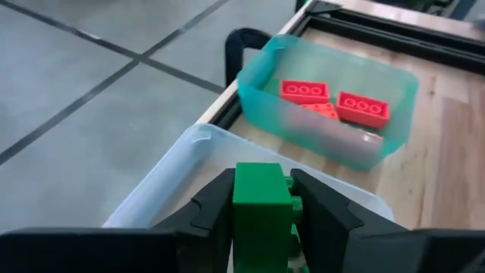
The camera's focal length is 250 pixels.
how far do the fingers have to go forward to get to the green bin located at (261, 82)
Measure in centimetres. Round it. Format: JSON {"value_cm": 25}
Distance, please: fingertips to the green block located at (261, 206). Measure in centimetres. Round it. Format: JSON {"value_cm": 3}
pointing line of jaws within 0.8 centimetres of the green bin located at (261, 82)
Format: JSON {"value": false}
